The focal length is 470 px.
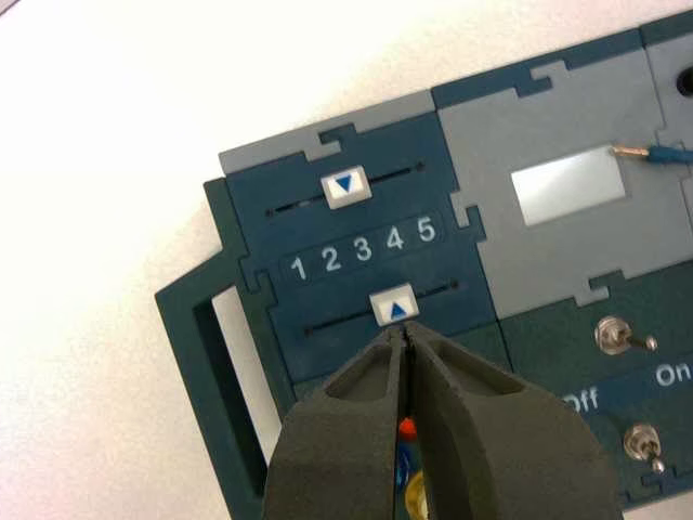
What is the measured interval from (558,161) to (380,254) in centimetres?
9.0

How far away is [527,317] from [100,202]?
0.262 metres

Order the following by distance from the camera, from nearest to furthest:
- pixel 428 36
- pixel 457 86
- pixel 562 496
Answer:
1. pixel 562 496
2. pixel 457 86
3. pixel 428 36

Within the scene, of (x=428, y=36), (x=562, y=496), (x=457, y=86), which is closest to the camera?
(x=562, y=496)

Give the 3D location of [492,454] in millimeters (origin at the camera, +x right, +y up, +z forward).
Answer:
(22, -30, 70)

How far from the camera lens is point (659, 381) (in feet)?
0.689

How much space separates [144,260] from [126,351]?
6.0 centimetres

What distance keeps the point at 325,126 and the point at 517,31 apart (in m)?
0.162

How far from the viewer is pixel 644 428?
0.211 metres

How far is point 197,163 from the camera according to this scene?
0.298 meters

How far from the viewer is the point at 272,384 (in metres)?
0.215

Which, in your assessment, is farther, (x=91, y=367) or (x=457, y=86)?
(x=91, y=367)

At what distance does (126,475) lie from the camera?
311 mm

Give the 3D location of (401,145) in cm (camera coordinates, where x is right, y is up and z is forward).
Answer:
(2.5, 5.1, 20.8)

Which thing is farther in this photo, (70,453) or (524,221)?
(70,453)

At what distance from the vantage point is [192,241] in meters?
0.301

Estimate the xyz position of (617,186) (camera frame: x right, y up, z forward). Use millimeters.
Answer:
(124, 33, 206)

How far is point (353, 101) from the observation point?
11.52 inches

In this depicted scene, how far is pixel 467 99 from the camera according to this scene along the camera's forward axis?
20.6cm

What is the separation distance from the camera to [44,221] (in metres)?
0.304

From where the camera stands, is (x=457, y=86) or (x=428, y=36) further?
(x=428, y=36)

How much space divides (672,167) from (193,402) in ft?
0.800

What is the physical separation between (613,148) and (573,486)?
0.182m
